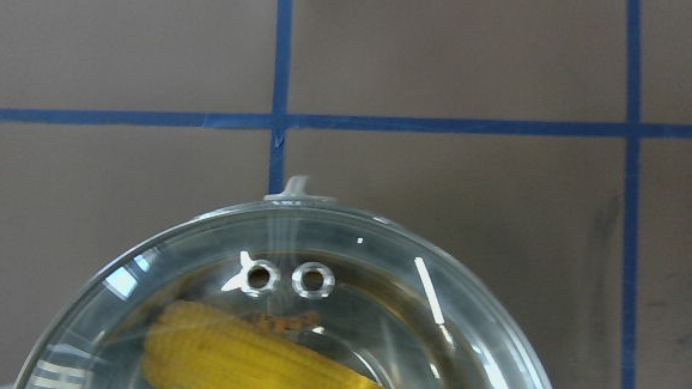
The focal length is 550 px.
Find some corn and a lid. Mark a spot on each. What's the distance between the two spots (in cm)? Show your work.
Corn: pixel (208, 359), depth ~ 27.0 cm
Lid: pixel (256, 308), depth ~ 27.5 cm
Gap across the image ~ 3.4 cm
Depth gap = 27.5 - 27.0 = 0.5 cm
Straight-line distance = sqrt(gap across the image**2 + depth gap**2) = sqrt(3.4**2 + 0.5**2) = 3.4 cm
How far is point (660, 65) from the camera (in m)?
0.379
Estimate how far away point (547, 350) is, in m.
0.369
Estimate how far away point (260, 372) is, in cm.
27.1
